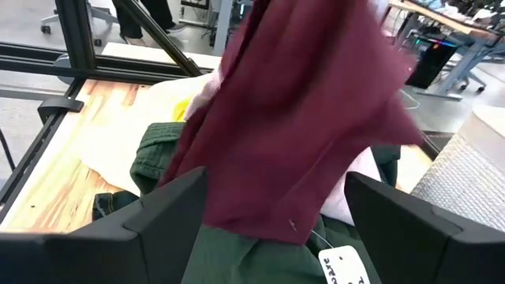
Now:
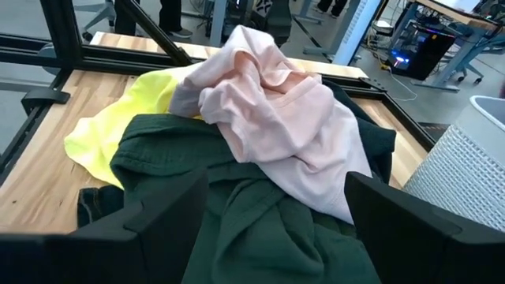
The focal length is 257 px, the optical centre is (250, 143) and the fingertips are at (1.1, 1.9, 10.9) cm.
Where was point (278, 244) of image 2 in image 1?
[293, 249]
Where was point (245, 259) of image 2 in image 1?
[260, 264]
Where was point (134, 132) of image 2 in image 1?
[151, 141]
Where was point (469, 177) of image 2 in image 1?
[476, 185]
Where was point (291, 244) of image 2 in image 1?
[305, 249]
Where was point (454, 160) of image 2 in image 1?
[459, 168]
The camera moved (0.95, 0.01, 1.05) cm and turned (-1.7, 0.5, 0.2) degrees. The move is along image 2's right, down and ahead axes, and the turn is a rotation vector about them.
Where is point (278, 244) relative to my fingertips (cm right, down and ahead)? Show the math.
In image 1: (293, 249)
Lens distortion: small, but the parallax is too slight for a reliable depth
Depth by eye ≈ 17.0 cm
Right of the camera = (x - centre x) × depth / focal length = (278 - 250) × 17.0 / 257 = 1.9 cm
Down from the camera = (y - centre y) × depth / focal length = (244 - 143) × 17.0 / 257 = 6.7 cm
From the fingertips = (right, down, depth) - fingertips = (1.9, 6.7, 17.0) - (1.1, 1.9, 10.9) = (0.8, 4.8, 6.1) cm
Is that point where the fingertips would close? no
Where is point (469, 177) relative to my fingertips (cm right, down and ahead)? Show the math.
In image 1: (476, 185)
Lens distortion: small
Without the rotation = (476, 185) rotated by (1.7, -0.5, -0.2) degrees = (471, 176)
Shift in x = 471 - 469 = 2 px, too small to triangulate
Depth by eye ≈ 22.6 cm
Right of the camera ≈ 19.5 cm
Down from the camera ≈ 3.1 cm
From the fingertips = (right, down, depth) - fingertips = (19.5, 3.1, 22.6) - (1.1, 1.9, 10.9) = (18.4, 1.2, 11.7) cm
Is that point where the fingertips would close? no
